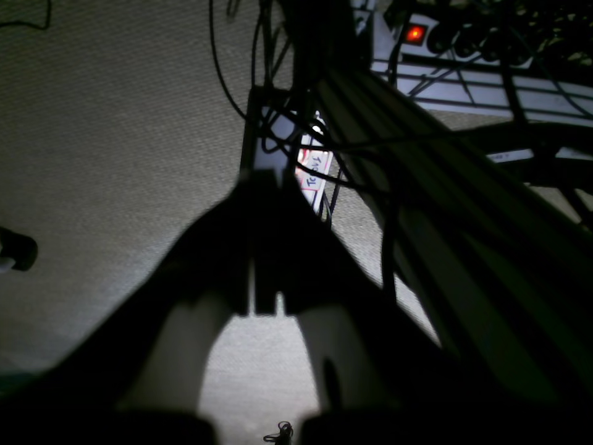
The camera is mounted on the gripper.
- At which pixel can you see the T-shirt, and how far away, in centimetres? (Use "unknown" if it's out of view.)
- unknown
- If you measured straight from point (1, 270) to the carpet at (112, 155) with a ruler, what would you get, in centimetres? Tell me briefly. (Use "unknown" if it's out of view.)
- It's about 38.9 cm.
